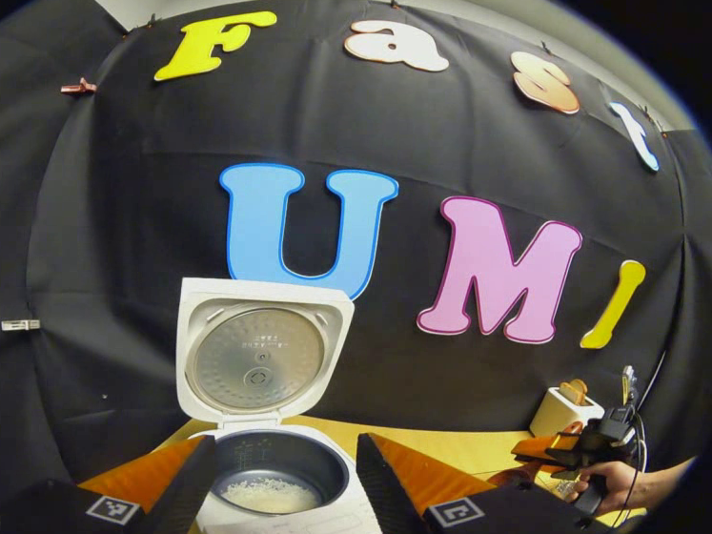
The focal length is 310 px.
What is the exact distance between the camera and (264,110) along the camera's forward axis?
537 millimetres

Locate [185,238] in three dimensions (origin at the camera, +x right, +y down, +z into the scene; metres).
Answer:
(-0.343, -0.074, 0.550)

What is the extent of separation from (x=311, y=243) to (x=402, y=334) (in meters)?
0.28

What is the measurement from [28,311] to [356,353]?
0.75 meters

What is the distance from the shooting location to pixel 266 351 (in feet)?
1.28

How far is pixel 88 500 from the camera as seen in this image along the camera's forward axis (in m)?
0.04

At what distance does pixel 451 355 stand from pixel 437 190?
39.2 cm

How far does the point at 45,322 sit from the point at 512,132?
1.16 meters

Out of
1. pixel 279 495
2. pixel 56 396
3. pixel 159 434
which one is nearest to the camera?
pixel 279 495

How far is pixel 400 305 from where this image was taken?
60.1cm

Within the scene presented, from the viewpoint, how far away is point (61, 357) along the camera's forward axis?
421mm

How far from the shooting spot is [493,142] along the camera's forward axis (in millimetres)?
565

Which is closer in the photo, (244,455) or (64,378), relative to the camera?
(244,455)

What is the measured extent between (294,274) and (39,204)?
629 mm

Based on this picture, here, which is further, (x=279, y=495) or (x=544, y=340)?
(x=544, y=340)

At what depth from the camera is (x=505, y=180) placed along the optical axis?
1.882ft

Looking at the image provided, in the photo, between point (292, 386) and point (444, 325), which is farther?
point (444, 325)

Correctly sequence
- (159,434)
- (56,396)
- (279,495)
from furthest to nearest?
(159,434), (56,396), (279,495)

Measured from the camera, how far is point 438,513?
0.06m

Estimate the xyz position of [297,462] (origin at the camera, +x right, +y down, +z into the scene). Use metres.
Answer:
(-0.078, 0.360, 0.394)

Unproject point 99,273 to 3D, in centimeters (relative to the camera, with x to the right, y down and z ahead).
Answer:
(-58.7, -0.3, 52.5)

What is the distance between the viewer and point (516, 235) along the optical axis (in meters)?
0.58

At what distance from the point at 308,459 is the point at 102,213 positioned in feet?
2.41
